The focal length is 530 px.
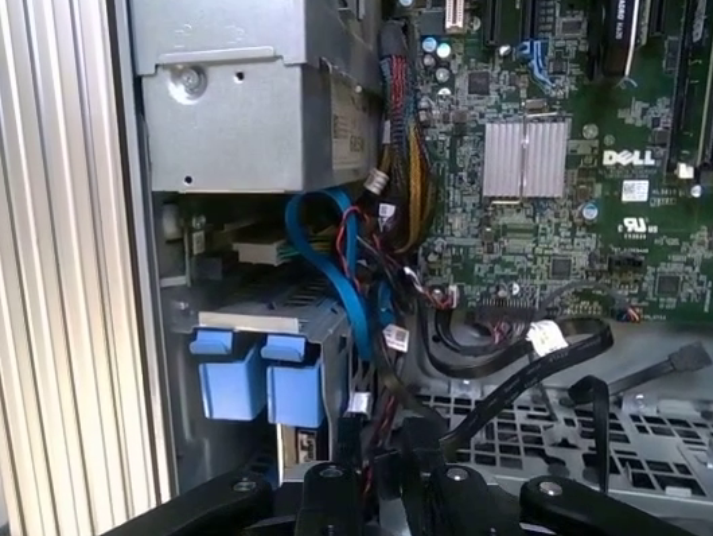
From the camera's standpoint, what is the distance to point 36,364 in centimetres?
44.7

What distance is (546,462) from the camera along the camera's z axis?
27.8 cm

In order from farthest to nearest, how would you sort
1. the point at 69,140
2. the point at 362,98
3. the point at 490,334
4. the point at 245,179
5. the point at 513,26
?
1. the point at 69,140
2. the point at 490,334
3. the point at 513,26
4. the point at 362,98
5. the point at 245,179

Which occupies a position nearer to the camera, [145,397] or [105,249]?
[145,397]

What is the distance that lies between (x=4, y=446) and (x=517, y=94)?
1.716ft

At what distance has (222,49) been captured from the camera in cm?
18.4

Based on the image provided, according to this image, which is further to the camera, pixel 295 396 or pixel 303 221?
pixel 303 221

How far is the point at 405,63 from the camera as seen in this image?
0.240 meters

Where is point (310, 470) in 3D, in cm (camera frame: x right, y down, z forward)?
(-1.0, 4.3, 11.3)

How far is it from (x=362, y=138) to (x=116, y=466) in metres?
0.362

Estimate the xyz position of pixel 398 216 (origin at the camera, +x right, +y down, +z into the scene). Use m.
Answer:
(0.020, -0.025, 0.259)

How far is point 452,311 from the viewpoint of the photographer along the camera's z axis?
0.341 m

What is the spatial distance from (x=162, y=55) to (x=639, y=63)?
241 mm

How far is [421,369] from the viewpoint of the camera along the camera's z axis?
0.361 metres

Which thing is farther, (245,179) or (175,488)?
(175,488)

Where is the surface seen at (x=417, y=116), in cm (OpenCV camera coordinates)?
(2.8, -6.9, 24.2)

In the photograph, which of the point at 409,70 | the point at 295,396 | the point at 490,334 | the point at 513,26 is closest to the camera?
the point at 295,396

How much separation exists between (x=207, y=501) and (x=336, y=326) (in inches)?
5.33

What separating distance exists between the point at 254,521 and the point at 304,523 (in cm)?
1.8

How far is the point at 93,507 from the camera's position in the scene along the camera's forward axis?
1.527 feet

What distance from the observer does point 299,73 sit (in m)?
0.181

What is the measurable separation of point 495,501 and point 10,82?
0.453 metres

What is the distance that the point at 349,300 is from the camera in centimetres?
25.0
